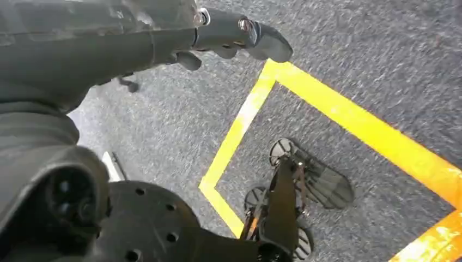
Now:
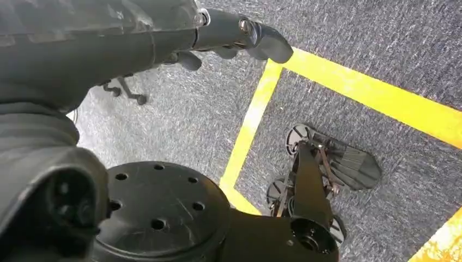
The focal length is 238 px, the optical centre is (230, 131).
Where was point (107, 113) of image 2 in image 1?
[95, 94]
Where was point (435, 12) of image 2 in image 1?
[422, 55]
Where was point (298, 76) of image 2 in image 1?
[289, 91]
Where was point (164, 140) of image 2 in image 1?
[152, 130]
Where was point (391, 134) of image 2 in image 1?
[367, 162]
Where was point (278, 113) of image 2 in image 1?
[266, 124]
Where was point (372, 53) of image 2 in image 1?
[360, 82]
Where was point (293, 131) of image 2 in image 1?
[277, 144]
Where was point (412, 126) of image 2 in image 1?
[386, 158]
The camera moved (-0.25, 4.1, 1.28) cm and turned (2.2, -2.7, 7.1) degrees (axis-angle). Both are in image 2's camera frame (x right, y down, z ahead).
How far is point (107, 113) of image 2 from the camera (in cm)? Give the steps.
In image 1: (95, 94)
Lens distortion: small
Without the rotation = (95, 94) rotated by (-2.2, 2.7, -7.1) degrees = (107, 120)
Parallax in y = 120 - 113 = 7 px, too small to triangulate
Depth ≈ 152.6 cm
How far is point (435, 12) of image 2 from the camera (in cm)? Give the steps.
In image 1: (422, 55)
Lens distortion: small
Without the rotation = (422, 55) rotated by (-2.2, 2.7, -7.1) degrees = (428, 38)
Parallax in y = 38 - 12 = 26 px
Pixels from centre = 38 - 131 = -93 px
Depth = (focal length · move down - pixels from centre · move ahead) / parallax = (238 · 4.1 - (-93) · 1.28) / 26 = (975.8 - (-119.04)) / 26 = 1094.84 / 26 = 42.1 cm
